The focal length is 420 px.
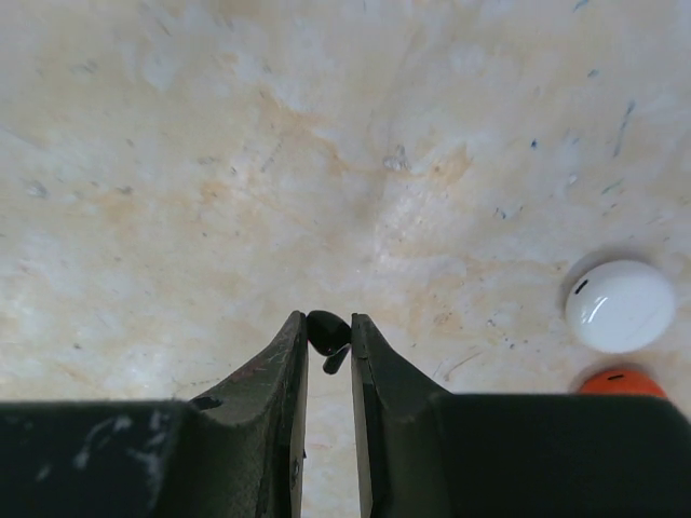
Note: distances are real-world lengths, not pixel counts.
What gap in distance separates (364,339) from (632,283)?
6.07 inches

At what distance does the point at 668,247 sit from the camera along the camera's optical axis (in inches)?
8.20

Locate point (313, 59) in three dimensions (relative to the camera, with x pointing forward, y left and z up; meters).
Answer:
(0.176, 0.013, 0.085)

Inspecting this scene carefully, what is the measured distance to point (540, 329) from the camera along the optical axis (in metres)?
0.229

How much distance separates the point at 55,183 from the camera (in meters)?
0.199

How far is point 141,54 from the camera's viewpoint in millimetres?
176

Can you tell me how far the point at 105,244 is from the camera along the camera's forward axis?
212 millimetres

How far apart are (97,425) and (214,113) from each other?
177 millimetres

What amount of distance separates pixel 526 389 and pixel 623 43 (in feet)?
0.591

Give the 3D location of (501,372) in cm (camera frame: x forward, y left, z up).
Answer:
(24.1, -8.9, -6.3)

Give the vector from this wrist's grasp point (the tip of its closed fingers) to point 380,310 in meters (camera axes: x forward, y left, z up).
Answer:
(0.076, -0.022, -0.005)

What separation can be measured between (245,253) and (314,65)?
3.68 inches

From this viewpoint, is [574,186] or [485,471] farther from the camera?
[574,186]

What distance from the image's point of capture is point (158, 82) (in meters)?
0.180

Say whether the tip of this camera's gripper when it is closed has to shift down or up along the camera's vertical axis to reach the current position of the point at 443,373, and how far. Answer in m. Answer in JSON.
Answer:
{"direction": "down", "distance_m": 0.044}

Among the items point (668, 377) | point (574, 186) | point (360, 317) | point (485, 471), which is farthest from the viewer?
point (668, 377)

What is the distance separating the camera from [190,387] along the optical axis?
0.249 m

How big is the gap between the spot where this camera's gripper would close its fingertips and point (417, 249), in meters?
0.078

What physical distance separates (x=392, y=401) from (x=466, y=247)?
0.492 feet

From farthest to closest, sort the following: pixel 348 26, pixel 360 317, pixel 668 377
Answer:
pixel 668 377 → pixel 348 26 → pixel 360 317

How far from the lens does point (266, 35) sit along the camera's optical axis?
0.566ft

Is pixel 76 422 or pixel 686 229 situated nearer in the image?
pixel 76 422

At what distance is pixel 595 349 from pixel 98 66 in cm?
28.3

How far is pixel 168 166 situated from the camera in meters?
0.195

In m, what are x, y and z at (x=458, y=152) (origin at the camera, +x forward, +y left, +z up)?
(0.191, -0.051, 0.050)

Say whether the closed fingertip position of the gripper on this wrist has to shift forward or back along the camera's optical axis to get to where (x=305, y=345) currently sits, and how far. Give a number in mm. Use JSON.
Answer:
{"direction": "back", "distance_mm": 40}
